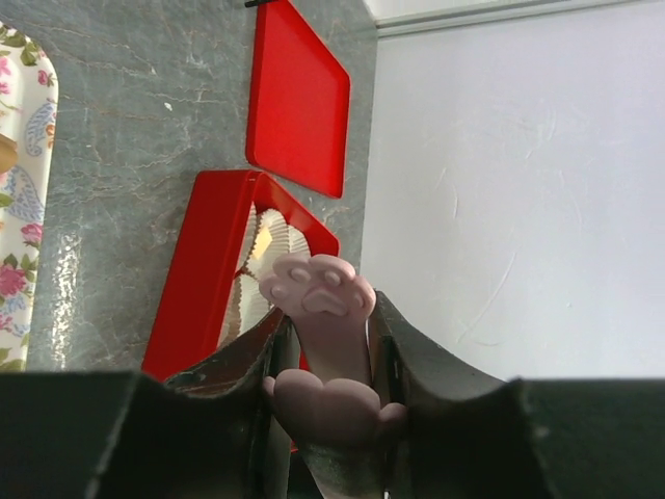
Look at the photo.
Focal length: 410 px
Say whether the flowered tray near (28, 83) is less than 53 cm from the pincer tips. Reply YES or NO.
YES
